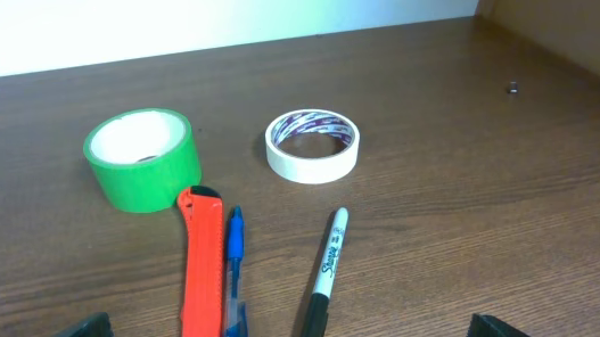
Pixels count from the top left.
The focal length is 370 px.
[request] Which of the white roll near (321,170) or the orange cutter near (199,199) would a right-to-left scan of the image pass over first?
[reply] the white roll
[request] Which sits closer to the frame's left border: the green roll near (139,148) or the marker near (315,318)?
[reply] the green roll
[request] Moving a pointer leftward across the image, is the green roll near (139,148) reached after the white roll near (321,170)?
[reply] yes
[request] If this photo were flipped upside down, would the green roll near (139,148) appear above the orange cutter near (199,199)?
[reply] no
